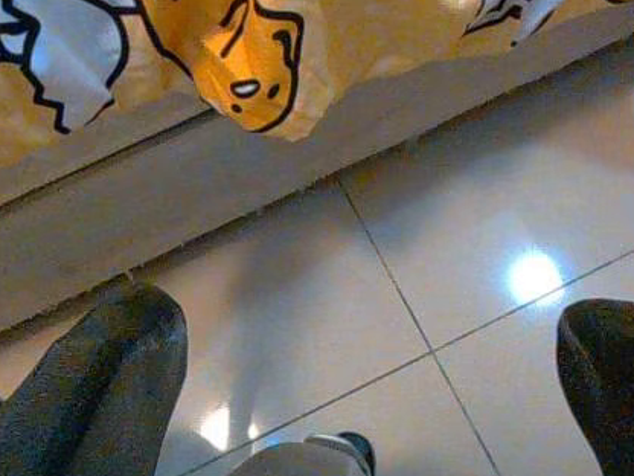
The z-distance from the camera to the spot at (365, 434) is 67 cm.
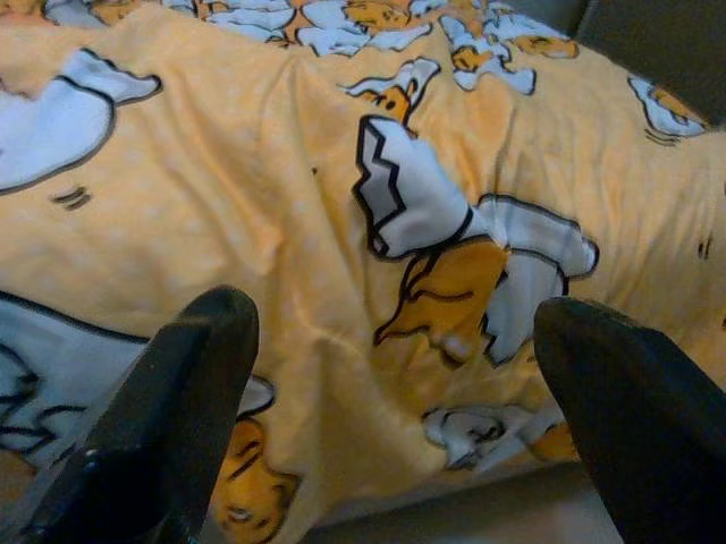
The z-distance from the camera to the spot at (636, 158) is 47 cm.
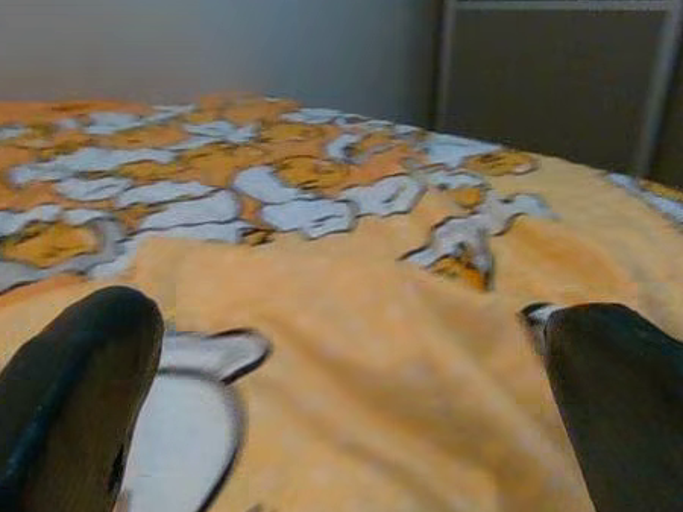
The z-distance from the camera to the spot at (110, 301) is 9 cm.
